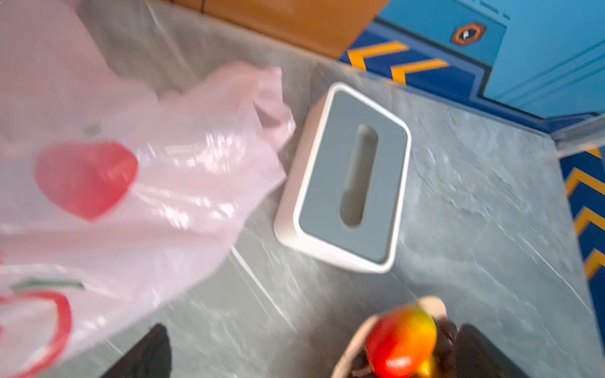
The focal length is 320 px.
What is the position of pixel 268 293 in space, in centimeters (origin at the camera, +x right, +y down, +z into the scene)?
(-3.5, 10.1, 34.2)

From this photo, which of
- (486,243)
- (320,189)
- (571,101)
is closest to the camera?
(320,189)

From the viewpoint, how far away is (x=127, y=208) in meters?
0.22

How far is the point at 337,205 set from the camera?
12.97 inches

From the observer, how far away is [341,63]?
0.49 metres

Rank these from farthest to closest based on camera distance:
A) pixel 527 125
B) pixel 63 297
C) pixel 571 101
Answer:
pixel 527 125
pixel 571 101
pixel 63 297

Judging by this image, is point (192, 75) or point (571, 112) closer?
point (192, 75)

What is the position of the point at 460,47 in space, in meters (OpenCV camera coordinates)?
(0.239, -0.199, 0.453)

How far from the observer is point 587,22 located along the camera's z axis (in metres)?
0.40

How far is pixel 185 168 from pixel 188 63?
0.16 meters

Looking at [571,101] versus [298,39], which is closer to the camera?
[298,39]

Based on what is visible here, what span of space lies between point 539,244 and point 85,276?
0.67 m

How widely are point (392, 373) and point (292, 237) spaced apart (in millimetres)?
147

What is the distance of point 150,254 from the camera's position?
22.5 cm

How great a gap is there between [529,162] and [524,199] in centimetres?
8.5

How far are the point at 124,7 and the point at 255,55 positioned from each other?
144 millimetres

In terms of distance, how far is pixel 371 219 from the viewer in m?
0.35

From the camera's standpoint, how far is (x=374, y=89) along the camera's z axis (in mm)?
470

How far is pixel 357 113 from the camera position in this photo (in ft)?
1.21

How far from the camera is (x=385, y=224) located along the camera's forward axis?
353mm

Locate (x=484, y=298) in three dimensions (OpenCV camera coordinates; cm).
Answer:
(27.6, 15.3, 47.8)

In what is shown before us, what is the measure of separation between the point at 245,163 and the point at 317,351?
211 millimetres

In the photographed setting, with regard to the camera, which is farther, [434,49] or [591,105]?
[591,105]
